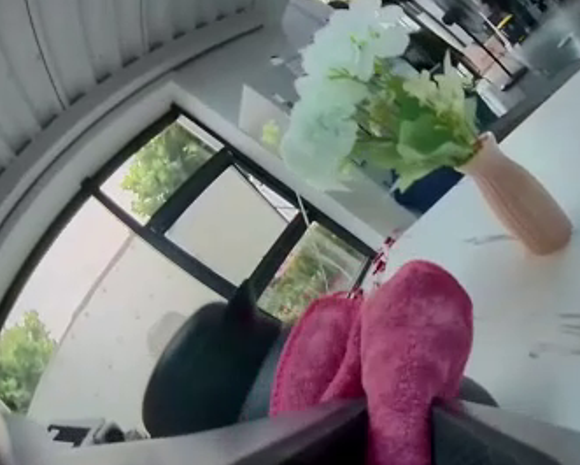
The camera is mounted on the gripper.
In this picture, how far from the camera is the point at column 396, row 402? Tell me briefly.
=> Close to 7.7 cm.
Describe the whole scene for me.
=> The view is tilted, with a fuzzy pinkish-red fabric item between the dark gripper jaws at the bottom. On the right, a pale pink vase of whitish flowers and green leaves stands on a white tabletop. Behind it are dark-framed windows with greenery outside, and a ribbed light-coloured surface runs across the upper left.
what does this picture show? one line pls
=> A tilted gripper-camera view of a pinkish-red fuzzy item in the jaws beside a white table with a vase of flowers, with windows behind.
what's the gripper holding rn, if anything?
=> a fuzzy pinkish-red fabric item
The spot located at column 389, row 418 and the point at column 167, row 181: distance? Tell me briefly.
=> I get 239.1 cm.
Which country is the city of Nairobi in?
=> Nairobi is in Kenya.
Figure out whether the point at column 507, row 379 or the spot located at column 389, row 418 is nearer the camera. Tell me briefly.
=> The spot located at column 389, row 418, I think.
